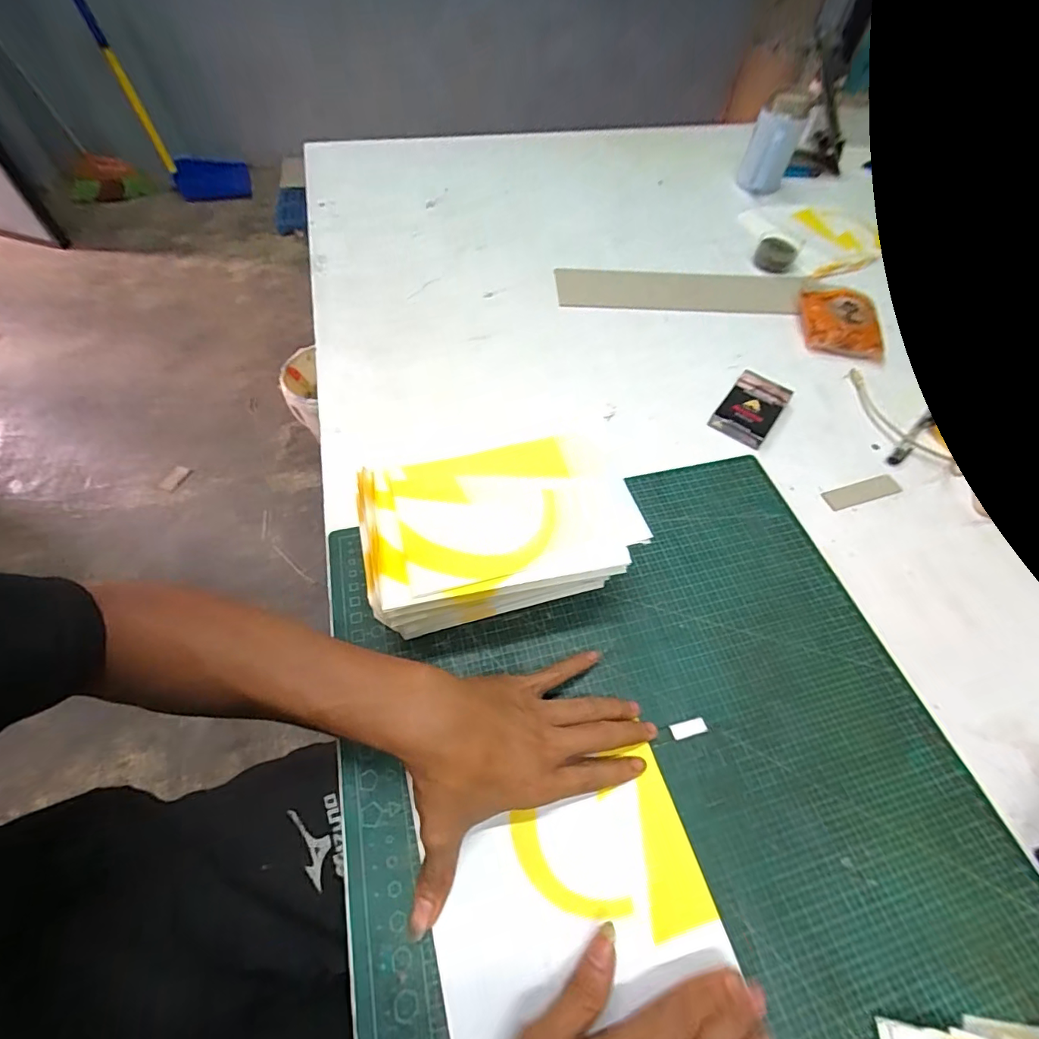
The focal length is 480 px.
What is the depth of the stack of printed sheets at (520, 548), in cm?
40.0
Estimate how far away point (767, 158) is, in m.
0.747
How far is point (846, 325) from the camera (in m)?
0.614
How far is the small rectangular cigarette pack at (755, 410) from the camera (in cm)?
54.8
